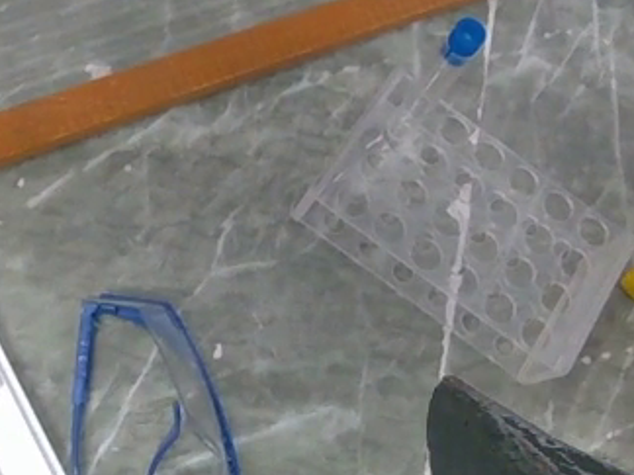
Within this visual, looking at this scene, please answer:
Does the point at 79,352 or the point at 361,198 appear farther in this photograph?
the point at 361,198

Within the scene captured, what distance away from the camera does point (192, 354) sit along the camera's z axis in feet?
1.15

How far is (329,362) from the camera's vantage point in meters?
0.37

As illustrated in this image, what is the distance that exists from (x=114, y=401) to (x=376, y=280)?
12.9 cm

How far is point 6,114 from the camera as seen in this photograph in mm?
338

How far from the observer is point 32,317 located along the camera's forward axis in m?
0.34

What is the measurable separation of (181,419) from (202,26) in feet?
0.60

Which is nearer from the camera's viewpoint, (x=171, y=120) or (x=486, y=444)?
(x=486, y=444)

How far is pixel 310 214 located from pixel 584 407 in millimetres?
154

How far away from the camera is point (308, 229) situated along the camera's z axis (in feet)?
1.26

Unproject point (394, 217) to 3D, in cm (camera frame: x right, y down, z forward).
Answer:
(3.4, -0.8, 39.3)

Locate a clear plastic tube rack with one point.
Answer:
[468,219]

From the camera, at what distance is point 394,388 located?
37.3cm

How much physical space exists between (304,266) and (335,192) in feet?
0.12

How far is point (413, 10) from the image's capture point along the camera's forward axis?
0.41 metres

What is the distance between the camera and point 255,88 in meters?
0.40

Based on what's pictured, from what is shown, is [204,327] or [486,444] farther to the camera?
[204,327]

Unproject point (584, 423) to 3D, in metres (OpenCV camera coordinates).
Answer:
(0.121, 0.085, 0.393)
